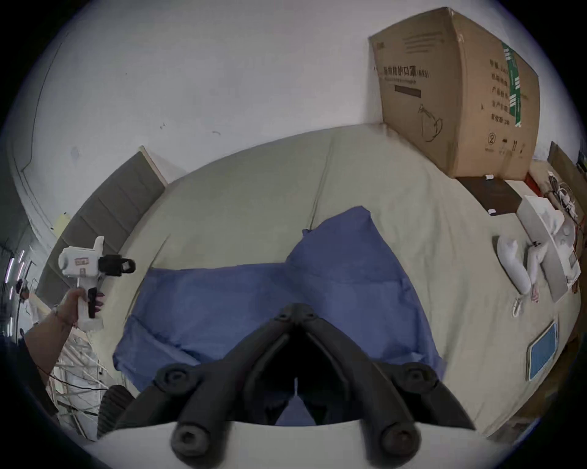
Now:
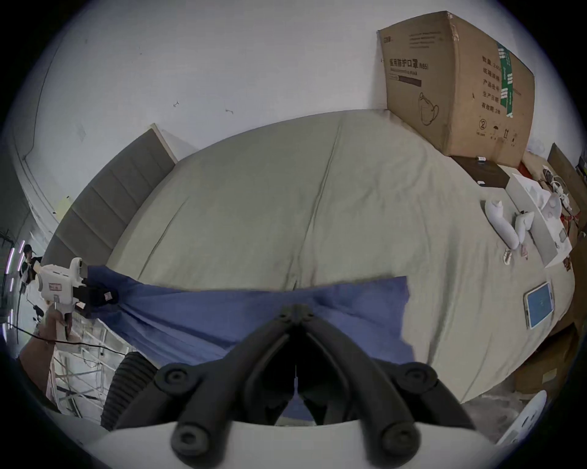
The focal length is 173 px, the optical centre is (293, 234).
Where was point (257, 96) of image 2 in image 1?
[244, 115]
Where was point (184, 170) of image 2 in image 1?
[174, 193]
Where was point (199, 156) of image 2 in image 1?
[187, 181]
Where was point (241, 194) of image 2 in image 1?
[221, 238]
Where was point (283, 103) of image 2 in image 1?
[272, 121]
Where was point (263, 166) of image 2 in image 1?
[246, 201]
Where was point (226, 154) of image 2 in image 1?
[212, 181]
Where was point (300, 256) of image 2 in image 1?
hidden
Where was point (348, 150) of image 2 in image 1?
[340, 179]
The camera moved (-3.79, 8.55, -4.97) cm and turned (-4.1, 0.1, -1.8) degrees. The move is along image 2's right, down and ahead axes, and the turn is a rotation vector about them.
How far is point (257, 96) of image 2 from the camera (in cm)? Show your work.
Same point in image 1: (244, 115)
Lens distortion: too large to triangulate
Depth ≈ 77.2 cm
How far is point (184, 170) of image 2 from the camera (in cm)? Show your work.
Same point in image 1: (174, 193)
Lens distortion: too large to triangulate
Depth ≈ 83.0 cm
